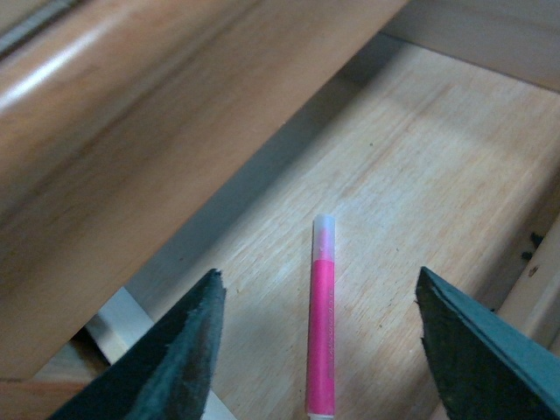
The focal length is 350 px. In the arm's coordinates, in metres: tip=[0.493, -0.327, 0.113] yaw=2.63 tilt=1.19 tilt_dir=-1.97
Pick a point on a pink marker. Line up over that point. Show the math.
Pink marker: at (321, 305)
Where the gripper would land: (355, 385)
Error right in the image ~ -0.016 m
Error up in the image ~ 0.047 m
Image right, in the arm's axes = (cos(yaw), sin(yaw)) = (cos(2.63), sin(2.63)) = (-0.872, 0.490)
Image up, in the arm's axes = (-sin(yaw), cos(yaw)) = (-0.490, -0.872)
Move = error right * image right + error up * image up = -0.016 * (-0.872, 0.490) + 0.047 * (-0.490, -0.872) = (-0.009, -0.049) m
Target = tip + move = (0.493, -0.327) + (-0.009, -0.049) = (0.484, -0.376) m
Distance to move = sqrt((-0.009)**2 + (-0.049)**2) = 0.050 m
Lined up to begin with (within 0.02 m)? 0.050 >= 0.02, so no
